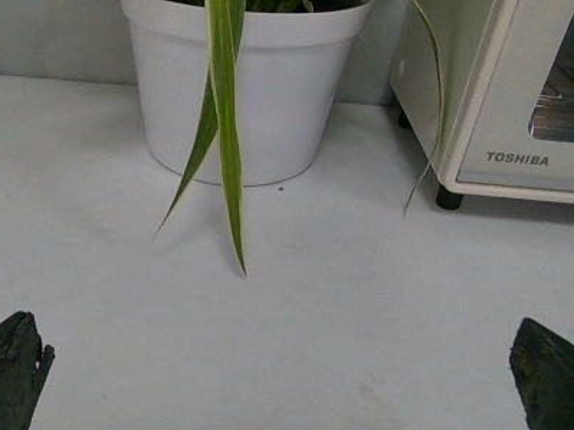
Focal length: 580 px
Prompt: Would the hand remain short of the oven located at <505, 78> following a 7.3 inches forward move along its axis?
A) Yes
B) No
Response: A

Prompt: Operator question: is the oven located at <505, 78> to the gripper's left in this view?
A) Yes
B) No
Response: B

